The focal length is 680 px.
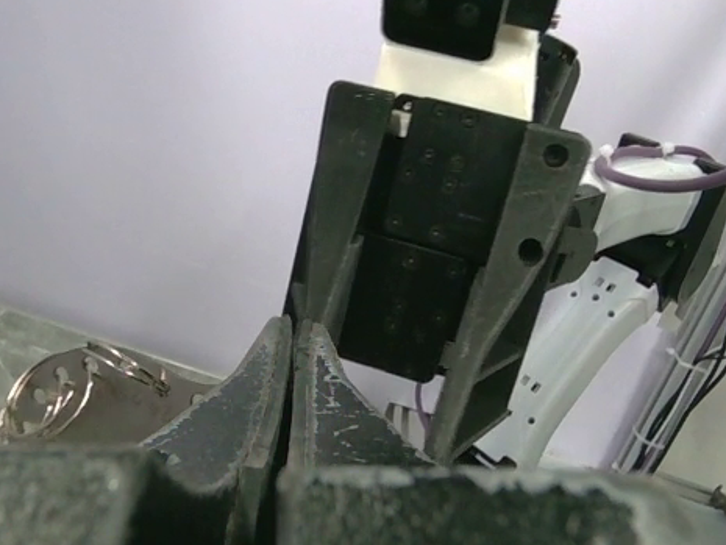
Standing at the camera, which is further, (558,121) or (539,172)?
(558,121)

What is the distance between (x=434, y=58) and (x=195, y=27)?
0.574 meters

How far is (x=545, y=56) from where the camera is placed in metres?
0.296

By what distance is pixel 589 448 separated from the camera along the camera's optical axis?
0.872 metres

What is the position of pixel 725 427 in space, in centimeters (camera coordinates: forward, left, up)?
(102.7, -53.6, -22.9)

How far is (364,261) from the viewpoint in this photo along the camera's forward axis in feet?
0.724

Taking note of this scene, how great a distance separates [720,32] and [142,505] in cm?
81.3

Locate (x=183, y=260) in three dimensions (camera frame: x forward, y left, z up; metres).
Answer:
(0.822, 0.222, 0.015)

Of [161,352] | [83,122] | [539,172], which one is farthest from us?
[161,352]

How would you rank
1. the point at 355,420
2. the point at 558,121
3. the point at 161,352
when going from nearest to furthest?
the point at 355,420 < the point at 558,121 < the point at 161,352

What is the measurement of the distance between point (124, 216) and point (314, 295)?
0.668 metres

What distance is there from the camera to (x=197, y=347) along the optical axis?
85.9 centimetres

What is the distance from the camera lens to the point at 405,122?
226 millimetres

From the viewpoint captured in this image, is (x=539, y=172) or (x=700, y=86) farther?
(x=700, y=86)

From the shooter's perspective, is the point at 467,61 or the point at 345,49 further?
the point at 345,49

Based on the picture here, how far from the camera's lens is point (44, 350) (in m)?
0.746

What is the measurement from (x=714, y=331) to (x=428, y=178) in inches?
26.26

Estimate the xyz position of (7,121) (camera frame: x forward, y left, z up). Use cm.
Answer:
(78.0, 42.7, 18.1)

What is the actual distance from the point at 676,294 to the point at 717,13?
1.120 ft

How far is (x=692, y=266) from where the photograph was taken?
53.8 cm

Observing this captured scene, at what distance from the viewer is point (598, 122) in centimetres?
74.2

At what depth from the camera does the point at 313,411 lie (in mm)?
92

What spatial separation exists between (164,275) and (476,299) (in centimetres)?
68.4
